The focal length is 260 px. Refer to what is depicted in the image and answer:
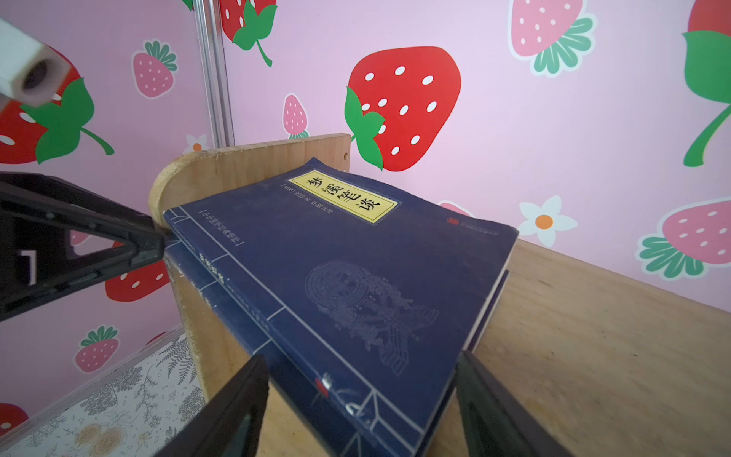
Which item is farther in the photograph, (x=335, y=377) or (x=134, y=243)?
(x=134, y=243)

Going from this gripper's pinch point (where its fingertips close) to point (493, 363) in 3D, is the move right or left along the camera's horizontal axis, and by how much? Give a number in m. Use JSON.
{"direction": "right", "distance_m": 0.063}

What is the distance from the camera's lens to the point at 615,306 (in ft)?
0.532

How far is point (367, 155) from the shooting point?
44.1 centimetres

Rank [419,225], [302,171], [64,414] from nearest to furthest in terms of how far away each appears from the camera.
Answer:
[419,225]
[302,171]
[64,414]

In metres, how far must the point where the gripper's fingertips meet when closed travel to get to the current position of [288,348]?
0.027

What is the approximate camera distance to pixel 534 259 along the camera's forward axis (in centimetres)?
20.2

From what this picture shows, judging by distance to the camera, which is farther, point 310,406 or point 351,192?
point 351,192

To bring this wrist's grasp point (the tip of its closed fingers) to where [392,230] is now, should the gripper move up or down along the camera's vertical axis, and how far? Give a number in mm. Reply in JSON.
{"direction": "up", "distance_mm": 46}

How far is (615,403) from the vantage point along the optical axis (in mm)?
109

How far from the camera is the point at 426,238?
5.91 inches

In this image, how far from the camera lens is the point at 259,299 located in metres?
0.110

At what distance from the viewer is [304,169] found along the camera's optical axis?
0.749 feet

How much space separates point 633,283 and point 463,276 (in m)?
0.157

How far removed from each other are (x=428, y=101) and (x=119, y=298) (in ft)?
2.282

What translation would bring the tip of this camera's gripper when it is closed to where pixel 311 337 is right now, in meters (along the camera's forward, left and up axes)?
(0.002, 0.018, 0.010)

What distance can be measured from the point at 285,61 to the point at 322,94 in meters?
0.099

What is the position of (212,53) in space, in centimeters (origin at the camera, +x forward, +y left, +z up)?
(52.8, 30.8, 32.7)

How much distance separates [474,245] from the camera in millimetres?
145

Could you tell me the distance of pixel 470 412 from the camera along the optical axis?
3.26 inches

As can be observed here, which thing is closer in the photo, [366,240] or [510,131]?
[366,240]

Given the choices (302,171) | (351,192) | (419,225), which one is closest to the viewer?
(419,225)

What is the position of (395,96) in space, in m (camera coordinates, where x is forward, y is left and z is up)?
(0.384, -0.051, 0.178)

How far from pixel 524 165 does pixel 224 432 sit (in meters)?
0.372

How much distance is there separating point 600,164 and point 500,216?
0.115 metres

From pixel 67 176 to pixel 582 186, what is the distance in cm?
75.3

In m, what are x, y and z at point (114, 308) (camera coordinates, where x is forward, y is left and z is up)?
(0.531, 0.514, -0.165)
